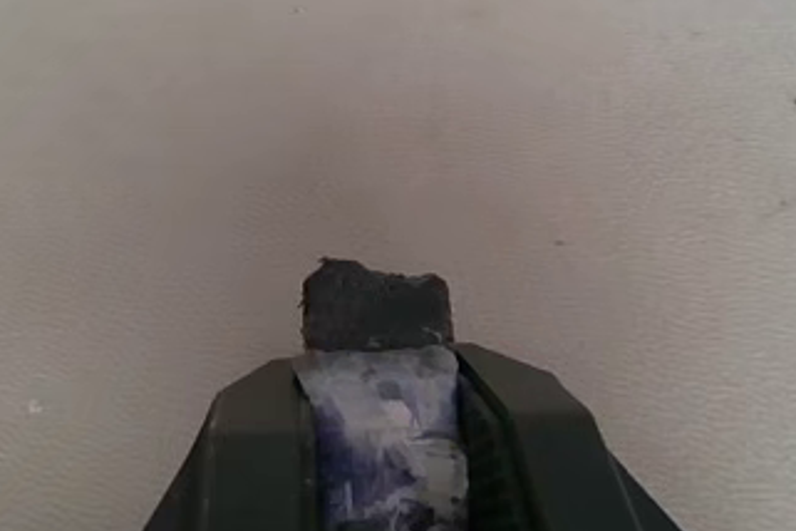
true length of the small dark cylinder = 1.4 cm
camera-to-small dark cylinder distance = 9.4 cm
